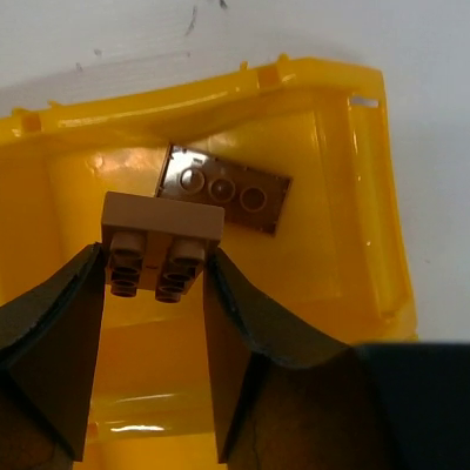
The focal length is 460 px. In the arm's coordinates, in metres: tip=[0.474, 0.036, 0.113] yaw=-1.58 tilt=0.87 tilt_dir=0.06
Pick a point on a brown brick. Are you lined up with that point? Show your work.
Brown brick: pixel (161, 235)
Spot straight below the gripper: (154, 254)
Error right in the picture: about 0.006 m
Error up in the picture: about 0.009 m
Picture right, in the arm's axes = (cos(yaw), sin(yaw)) = (cos(-1.58), sin(-1.58)) = (-0.009, -1.000)
Picture up, in the arm's axes = (-sin(yaw), cos(yaw)) = (1.000, -0.009)
Move = error right * picture right + error up * picture up = 0.006 * (-0.009, -1.000) + 0.009 * (1.000, -0.009) = (0.009, -0.006) m
Goal = tip + move = (0.474, 0.036) + (0.009, -0.006) = (0.483, 0.030) m
Length of the move = sqrt(0.009^2 + (-0.006)^2) = 0.011 m
Lined up (within 0.02 m)? 0.011 < 0.02, so yes
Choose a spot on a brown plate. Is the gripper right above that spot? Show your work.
Brown plate: pixel (223, 189)
Spot straight below the gripper: (154, 254)
Error right in the picture: about 0.024 m
Error up in the picture: about 0.022 m
Picture right, in the arm's axes = (cos(yaw), sin(yaw)) = (cos(-1.58), sin(-1.58)) = (-0.009, -1.000)
Picture up, in the arm's axes = (-sin(yaw), cos(yaw)) = (1.000, -0.009)
Move = error right * picture right + error up * picture up = 0.024 * (-0.009, -1.000) + 0.022 * (1.000, -0.009) = (0.022, -0.024) m
Goal = tip + move = (0.474, 0.036) + (0.022, -0.024) = (0.496, 0.012) m
Length of the move = sqrt(0.022^2 + (-0.024)^2) = 0.033 m
Lined up (within 0.02 m)? 0.033 >= 0.02, so no
